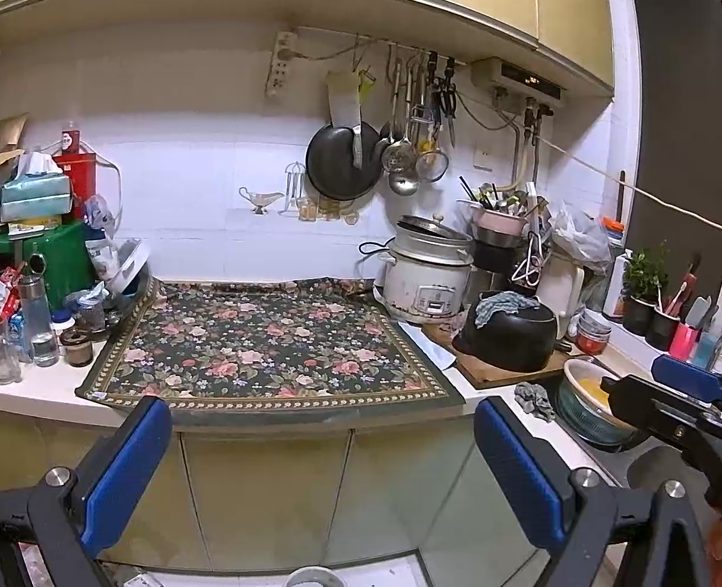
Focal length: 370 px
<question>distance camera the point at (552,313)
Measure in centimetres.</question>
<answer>84.7</answer>
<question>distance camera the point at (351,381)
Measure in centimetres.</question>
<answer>73.3</answer>
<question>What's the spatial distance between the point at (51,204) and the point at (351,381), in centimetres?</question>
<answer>83.7</answer>
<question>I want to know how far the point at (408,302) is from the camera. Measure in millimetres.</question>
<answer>1017</answer>
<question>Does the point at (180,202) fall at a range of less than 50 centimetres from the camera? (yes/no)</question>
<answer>No.</answer>
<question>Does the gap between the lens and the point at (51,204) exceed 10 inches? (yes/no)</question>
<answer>Yes.</answer>
